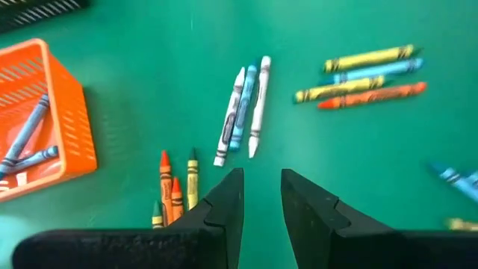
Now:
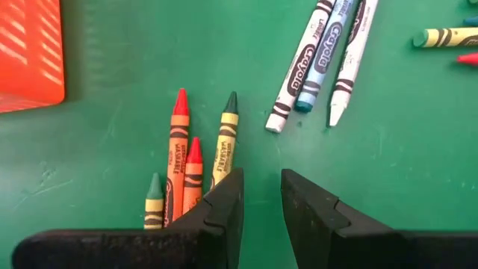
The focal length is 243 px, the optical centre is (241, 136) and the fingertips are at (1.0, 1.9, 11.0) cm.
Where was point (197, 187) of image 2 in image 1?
[180, 205]
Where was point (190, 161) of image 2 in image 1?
[174, 191]
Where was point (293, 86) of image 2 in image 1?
[225, 139]
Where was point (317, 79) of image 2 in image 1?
[238, 132]
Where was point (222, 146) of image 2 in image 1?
[190, 179]
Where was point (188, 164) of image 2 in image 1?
[173, 193]
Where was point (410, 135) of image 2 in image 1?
[298, 155]
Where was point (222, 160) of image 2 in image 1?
[191, 188]
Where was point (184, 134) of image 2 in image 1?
[168, 177]
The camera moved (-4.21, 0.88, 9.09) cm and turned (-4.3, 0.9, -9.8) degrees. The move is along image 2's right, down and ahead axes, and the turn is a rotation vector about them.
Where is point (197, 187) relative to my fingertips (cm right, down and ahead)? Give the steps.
In image 1: (180, 205)
Lens distortion: small
Corrected for the turn = (180, 205) rotated by (4.3, -0.9, 9.8) degrees = (168, 175)
Shift in x = 168 - 197 = -29 px
Pixels from centre = 168 - 241 = -73 px
Depth = (focal length · move right - pixels from centre · move ahead) / shift = (243 · (-4.21) - (-73) · 9.09) / (-29) = (-1023.03 - (-663.57)) / (-29) = -359.46 / (-29) = 12.4 cm
Right of the camera = (x - centre x) · depth / focal length = (197 - 241) · 12.4 / 243 = -2.2 cm
Down from the camera = (y - centre y) · depth / focal length = (187 - 136) · 12.4 / 243 = 2.6 cm
Offset = (right, down, depth) - fingertips = (-2.2, 2.6, 12.4) - (1.0, 1.9, 11.0) = (-3.2, 0.7, 1.4) cm
Would closing now pinch that exact spot? maybe
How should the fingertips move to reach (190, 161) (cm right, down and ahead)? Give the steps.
In image 1: (174, 191)
Lens distortion: small
Corrected for the turn = (174, 191) rotated by (4.3, -0.9, 9.8) degrees = (164, 160)
Shift in x = 164 - 190 = -26 px
Pixels from centre = 164 - 241 = -77 px
Depth = (focal length · move right - pixels from centre · move ahead) / shift = (243 · (-4.21) - (-77) · 9.09) / (-26) = (-1023.03 - (-699.93)) / (-26) = -323.1 / (-26) = 12.4 cm
Right of the camera = (x - centre x) · depth / focal length = (190 - 241) · 12.4 / 243 = -2.6 cm
Down from the camera = (y - centre y) · depth / focal length = (161 - 136) · 12.4 / 243 = 1.3 cm
Offset = (right, down, depth) - fingertips = (-2.6, 1.3, 12.4) - (1.0, 1.9, 11.0) = (-3.6, -0.6, 1.4) cm
Would closing now pinch that exact spot? maybe
